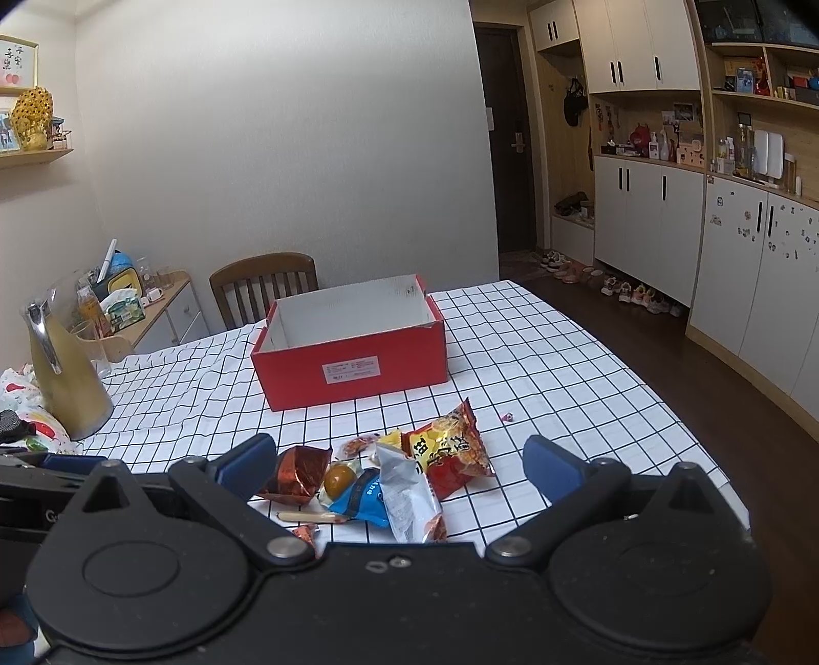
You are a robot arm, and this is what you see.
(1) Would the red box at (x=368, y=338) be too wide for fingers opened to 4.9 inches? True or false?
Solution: true
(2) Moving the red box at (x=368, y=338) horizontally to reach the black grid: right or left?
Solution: right
